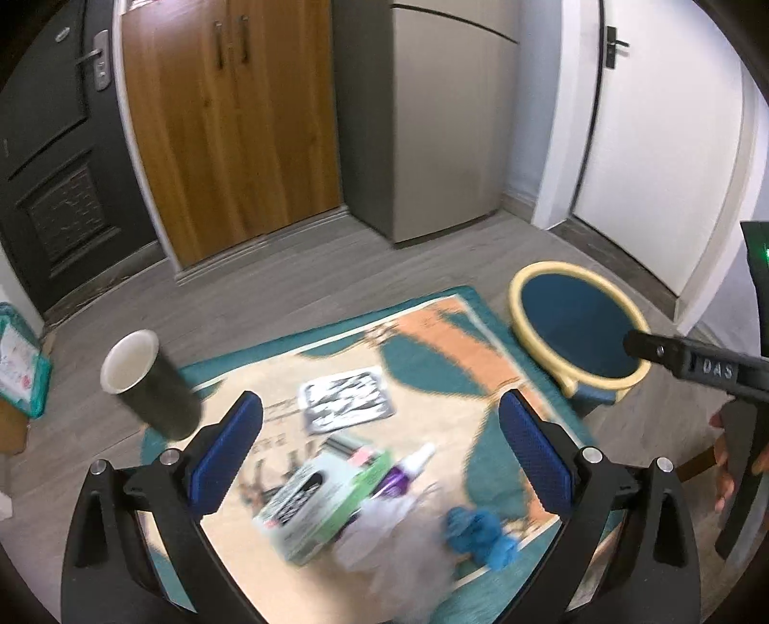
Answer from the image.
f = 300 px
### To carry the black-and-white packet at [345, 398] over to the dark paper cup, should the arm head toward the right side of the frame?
no

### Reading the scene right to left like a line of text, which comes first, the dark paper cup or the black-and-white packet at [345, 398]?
the black-and-white packet

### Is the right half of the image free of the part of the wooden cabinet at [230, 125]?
yes

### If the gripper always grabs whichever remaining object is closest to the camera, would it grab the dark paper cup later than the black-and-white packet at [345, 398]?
no

